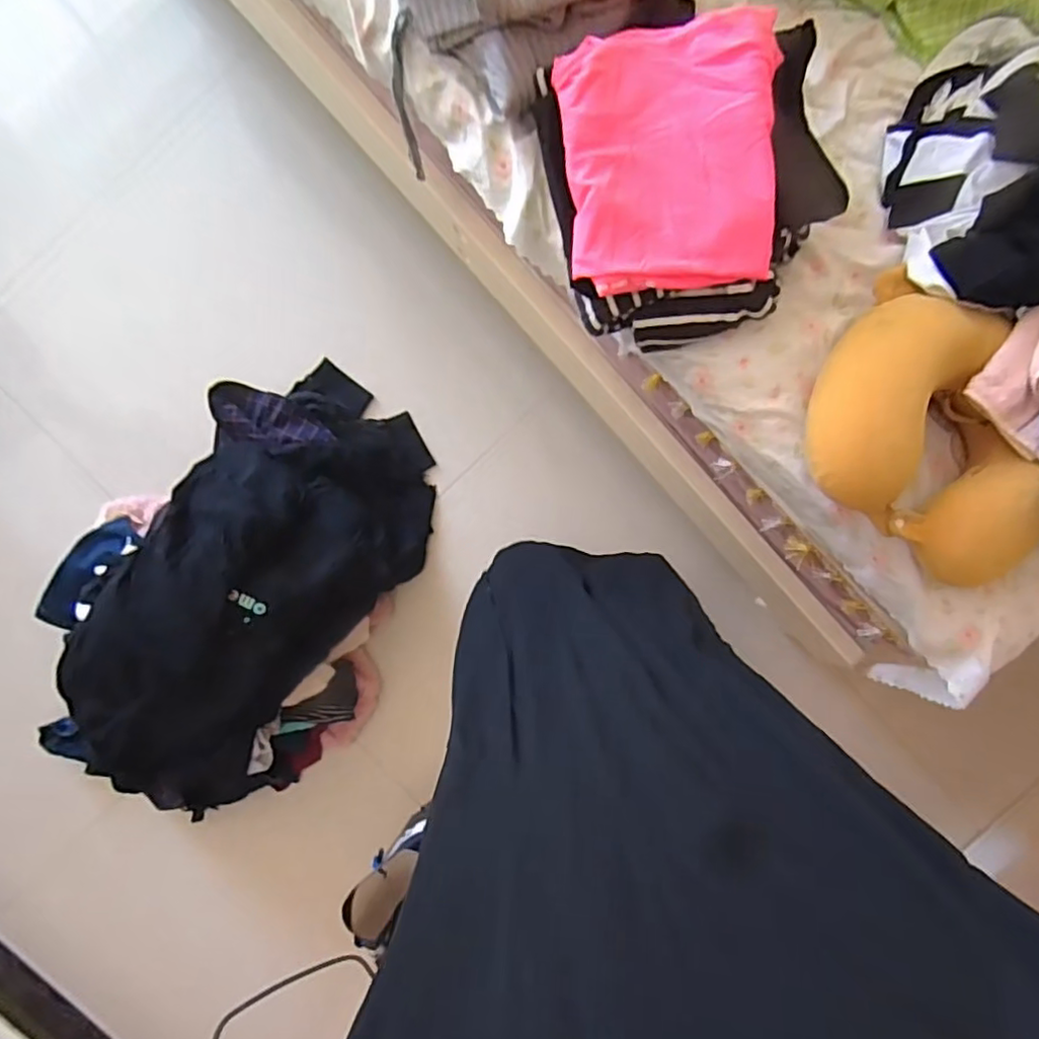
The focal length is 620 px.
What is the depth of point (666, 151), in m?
0.557
